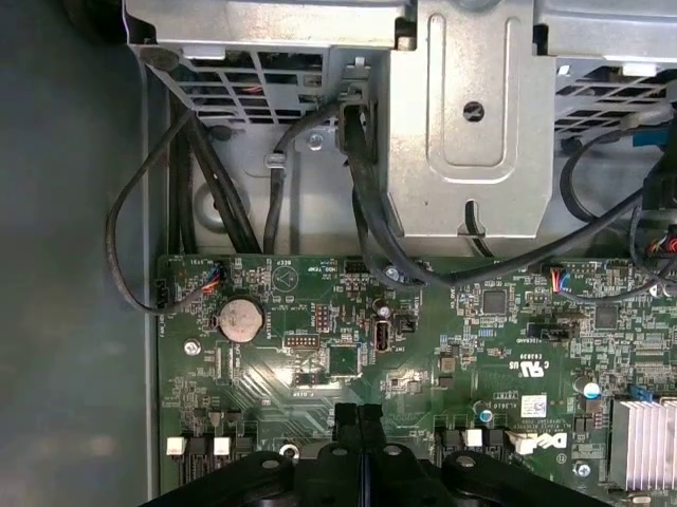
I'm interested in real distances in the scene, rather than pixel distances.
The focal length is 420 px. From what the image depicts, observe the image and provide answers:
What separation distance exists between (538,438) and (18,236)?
9.18 inches

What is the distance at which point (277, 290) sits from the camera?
200mm

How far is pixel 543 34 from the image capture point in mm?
121

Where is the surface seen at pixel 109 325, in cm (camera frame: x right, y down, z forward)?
(-8.6, 2.6, 15.8)

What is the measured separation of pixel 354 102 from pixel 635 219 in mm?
154

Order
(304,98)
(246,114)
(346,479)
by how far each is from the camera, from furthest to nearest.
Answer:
(246,114) → (304,98) → (346,479)

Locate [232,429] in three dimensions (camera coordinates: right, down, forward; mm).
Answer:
(-50, 82, 201)

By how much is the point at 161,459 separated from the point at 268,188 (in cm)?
14.2

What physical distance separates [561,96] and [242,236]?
149 millimetres

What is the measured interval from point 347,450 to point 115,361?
103mm

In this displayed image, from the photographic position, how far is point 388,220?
0.429 ft

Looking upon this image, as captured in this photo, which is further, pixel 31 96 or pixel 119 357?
pixel 119 357

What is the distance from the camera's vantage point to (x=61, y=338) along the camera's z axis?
128 mm

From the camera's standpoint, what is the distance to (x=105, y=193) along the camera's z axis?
0.153 m

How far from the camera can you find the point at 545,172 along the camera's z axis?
0.120 metres

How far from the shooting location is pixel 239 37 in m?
0.116

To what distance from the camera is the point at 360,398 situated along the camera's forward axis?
204 millimetres

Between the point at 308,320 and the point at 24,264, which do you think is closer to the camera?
the point at 24,264

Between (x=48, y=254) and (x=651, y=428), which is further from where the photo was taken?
(x=651, y=428)

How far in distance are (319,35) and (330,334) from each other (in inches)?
5.15

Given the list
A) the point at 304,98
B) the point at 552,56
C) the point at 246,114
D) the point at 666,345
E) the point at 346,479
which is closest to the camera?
the point at 346,479

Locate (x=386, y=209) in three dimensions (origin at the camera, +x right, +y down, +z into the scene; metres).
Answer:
(0.015, -0.015, 0.126)

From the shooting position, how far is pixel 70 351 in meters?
0.132
